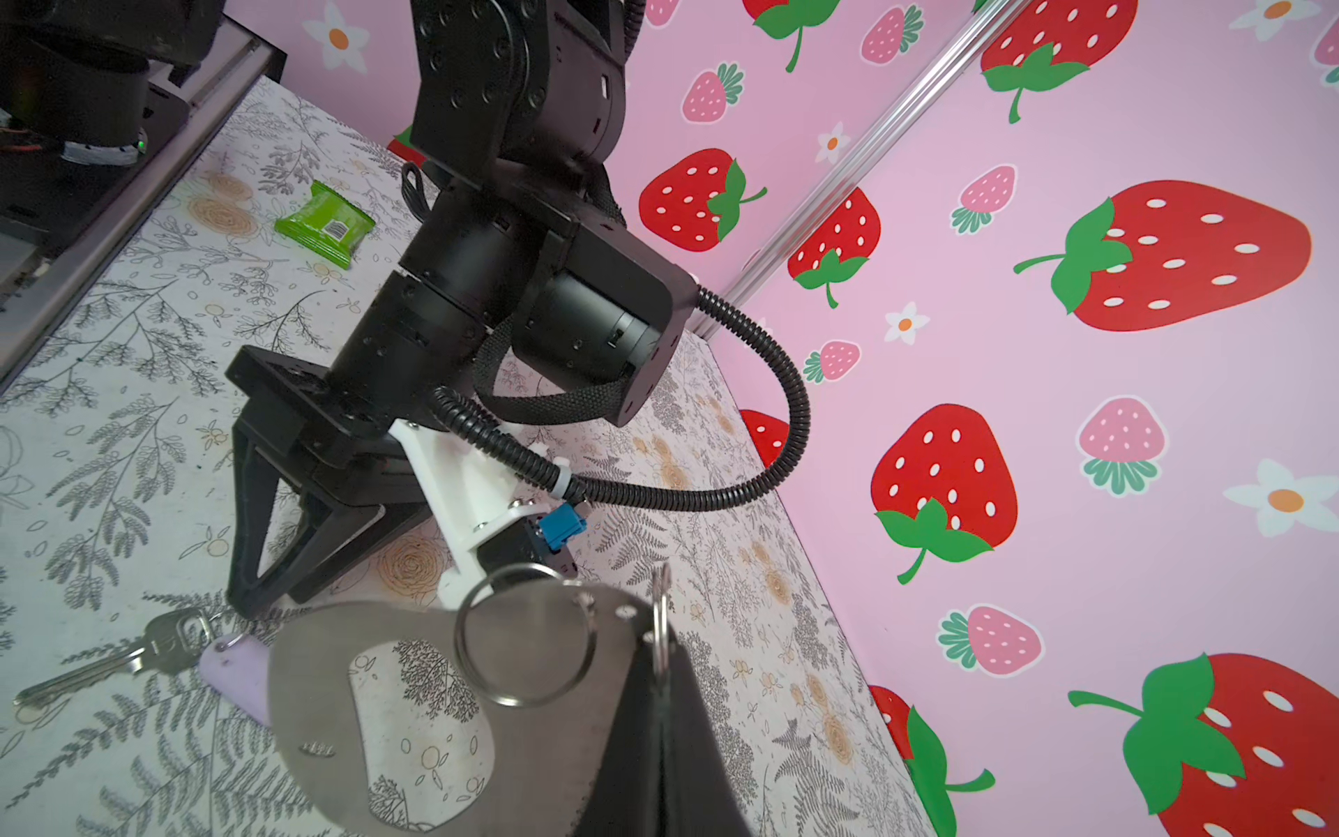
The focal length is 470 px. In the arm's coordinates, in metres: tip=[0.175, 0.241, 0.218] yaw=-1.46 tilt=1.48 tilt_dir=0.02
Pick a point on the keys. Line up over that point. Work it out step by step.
Keys: at (131, 656)
Spot straight below the gripper: below the image
Error right in the image ≈ -0.099 m
Error up in the image ≈ 0.058 m
Image right, in the arm's axes = (cos(yaw), sin(yaw)) = (cos(-1.46), sin(-1.46)) = (0.111, -0.994)
Image up, in the arm's axes = (-sin(yaw), cos(yaw)) = (0.994, 0.111)
Move = error right × image right + error up × image up = -0.099 × (0.111, -0.994) + 0.058 × (0.994, 0.111) = (0.047, 0.105) m
New position = tip + move = (0.175, 0.241) + (0.047, 0.105) = (0.222, 0.346) m
Distance to move = √(0.047² + 0.105²) = 0.115 m
Already lined up (within 0.02 m)? 0.115 ≥ 0.02, so no
